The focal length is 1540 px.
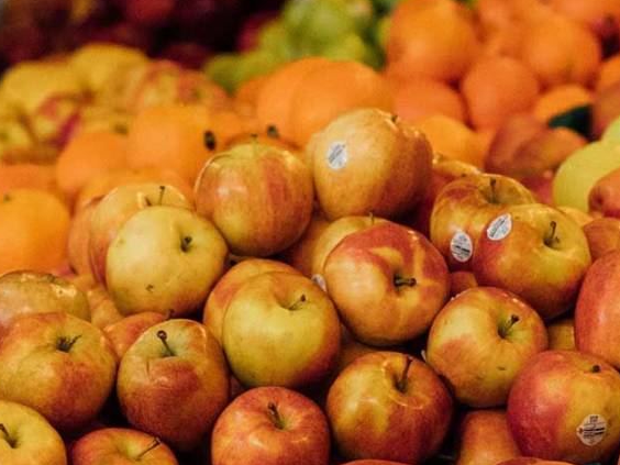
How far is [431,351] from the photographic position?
202cm

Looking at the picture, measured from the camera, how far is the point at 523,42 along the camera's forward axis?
140 inches

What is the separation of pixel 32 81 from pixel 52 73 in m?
0.07

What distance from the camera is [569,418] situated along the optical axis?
1.87 m

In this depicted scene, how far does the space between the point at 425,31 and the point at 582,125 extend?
52cm

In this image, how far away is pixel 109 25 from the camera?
4.67 m

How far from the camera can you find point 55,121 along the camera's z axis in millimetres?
3524

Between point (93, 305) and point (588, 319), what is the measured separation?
70cm

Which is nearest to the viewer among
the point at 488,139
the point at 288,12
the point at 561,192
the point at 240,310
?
the point at 240,310

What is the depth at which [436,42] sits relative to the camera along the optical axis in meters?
3.50

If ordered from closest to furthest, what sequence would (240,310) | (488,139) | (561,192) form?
(240,310), (561,192), (488,139)

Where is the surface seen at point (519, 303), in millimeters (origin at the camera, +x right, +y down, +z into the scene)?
(274, 94, 2028)

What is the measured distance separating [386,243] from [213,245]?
249mm

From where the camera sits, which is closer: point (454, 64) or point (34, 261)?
point (34, 261)

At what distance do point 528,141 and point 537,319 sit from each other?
0.95m

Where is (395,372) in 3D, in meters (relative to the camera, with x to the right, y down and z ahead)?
(0.11, 0.18, 1.97)

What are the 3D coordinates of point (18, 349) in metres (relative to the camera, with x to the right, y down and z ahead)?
(-0.36, 0.15, 1.90)

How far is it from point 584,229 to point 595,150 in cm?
46

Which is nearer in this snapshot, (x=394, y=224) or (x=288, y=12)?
(x=394, y=224)

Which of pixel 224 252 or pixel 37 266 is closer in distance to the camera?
pixel 224 252

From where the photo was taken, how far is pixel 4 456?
180 cm

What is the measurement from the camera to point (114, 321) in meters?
2.15

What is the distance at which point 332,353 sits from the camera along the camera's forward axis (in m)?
1.99
